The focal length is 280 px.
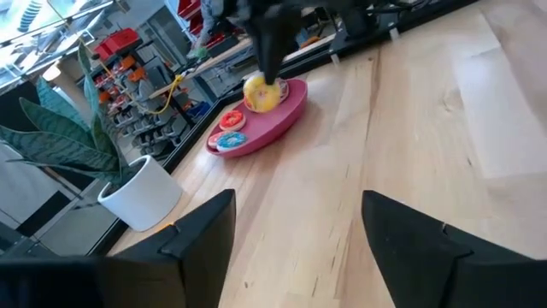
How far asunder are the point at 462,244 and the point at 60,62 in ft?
16.592

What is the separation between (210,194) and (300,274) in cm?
20.9

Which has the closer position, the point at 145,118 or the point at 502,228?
the point at 502,228

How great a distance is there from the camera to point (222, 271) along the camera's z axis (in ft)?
0.294

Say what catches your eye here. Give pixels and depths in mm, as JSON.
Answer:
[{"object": "donut", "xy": [261, 94], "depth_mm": 487}]

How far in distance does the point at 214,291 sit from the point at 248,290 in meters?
0.164

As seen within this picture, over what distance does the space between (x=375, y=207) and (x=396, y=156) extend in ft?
0.591

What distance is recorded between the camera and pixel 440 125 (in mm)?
256

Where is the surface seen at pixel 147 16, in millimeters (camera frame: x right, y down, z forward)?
(-1965, -2143, 4196)

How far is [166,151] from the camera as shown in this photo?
10.419 feet

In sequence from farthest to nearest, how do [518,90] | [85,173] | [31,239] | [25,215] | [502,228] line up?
[25,215]
[31,239]
[85,173]
[518,90]
[502,228]

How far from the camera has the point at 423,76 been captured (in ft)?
1.087

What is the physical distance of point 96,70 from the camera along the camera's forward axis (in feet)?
8.394

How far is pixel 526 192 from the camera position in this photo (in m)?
0.173

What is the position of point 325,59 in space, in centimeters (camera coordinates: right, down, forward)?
(9.5, -18.8, 53.4)

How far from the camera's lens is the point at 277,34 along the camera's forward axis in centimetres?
28.8

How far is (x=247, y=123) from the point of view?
510mm

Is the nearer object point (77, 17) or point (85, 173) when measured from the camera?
point (85, 173)
